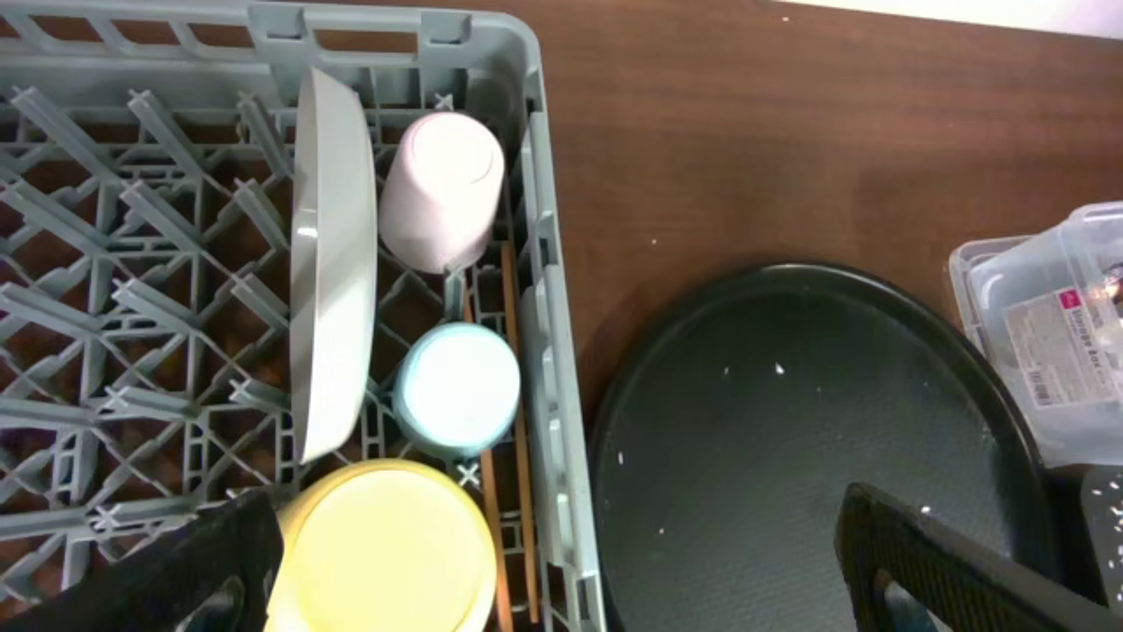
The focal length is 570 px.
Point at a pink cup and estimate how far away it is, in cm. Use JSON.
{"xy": [444, 185], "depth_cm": 30.4}
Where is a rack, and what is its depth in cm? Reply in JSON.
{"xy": [158, 264], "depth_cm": 35.7}
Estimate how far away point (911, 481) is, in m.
0.427
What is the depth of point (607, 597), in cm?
36.2
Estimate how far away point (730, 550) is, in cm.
38.8
